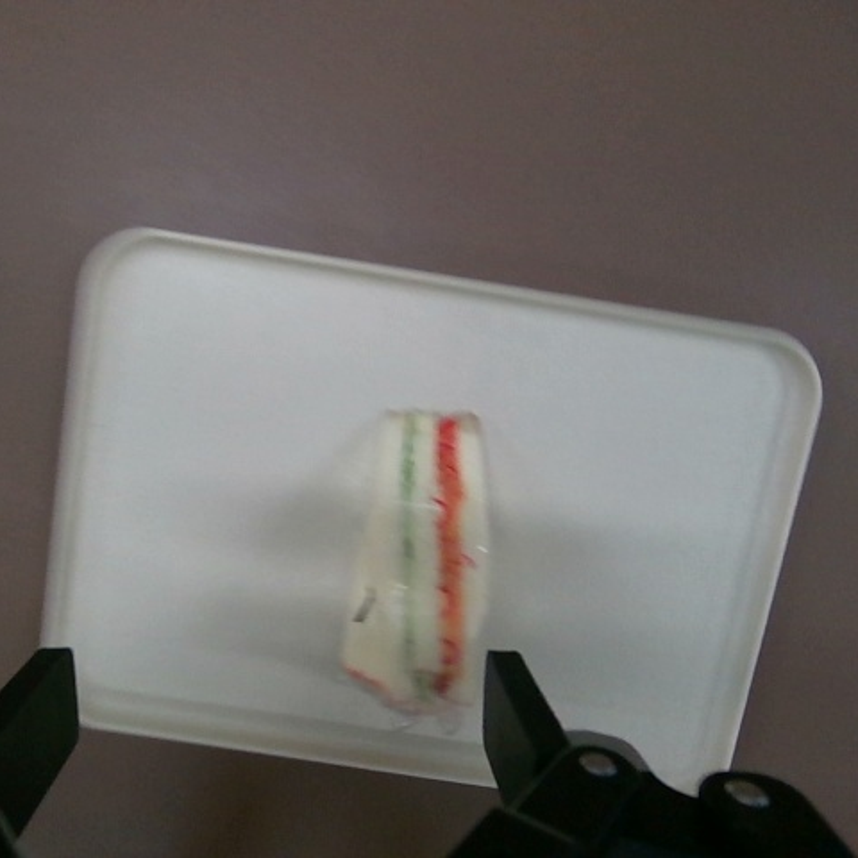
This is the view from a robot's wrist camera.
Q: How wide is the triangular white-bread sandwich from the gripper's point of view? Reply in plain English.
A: Width-wise, the triangular white-bread sandwich comes in at 6.8 cm.
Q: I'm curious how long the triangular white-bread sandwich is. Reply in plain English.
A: End to end, the triangular white-bread sandwich spans about 15.9 cm.
